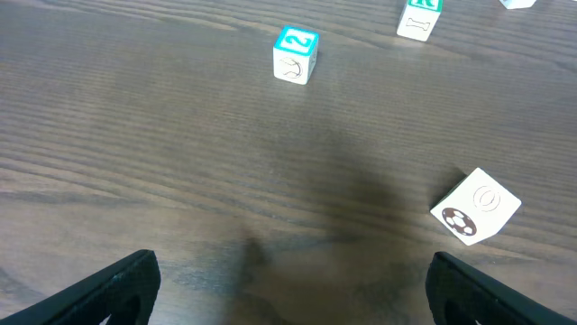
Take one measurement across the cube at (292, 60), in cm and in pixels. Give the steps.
Actual size ~ 4.0 cm
Edges: (288, 80), (300, 29)
Size in pixels = sqrt((300 - 288)**2 + (80 - 29)**2) = 52 px
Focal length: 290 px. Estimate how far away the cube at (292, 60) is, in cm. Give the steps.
Depth = focal length * actual size / size in pixels = 290 * 4.0 / 52 = 22.3 cm
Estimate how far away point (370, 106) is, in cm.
23.7
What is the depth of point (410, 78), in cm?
25.4
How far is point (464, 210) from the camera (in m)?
0.166
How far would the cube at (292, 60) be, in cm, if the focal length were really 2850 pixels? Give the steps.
Depth = focal length * actual size / size in pixels = 2850 * 4.0 / 52 = 219.2 cm
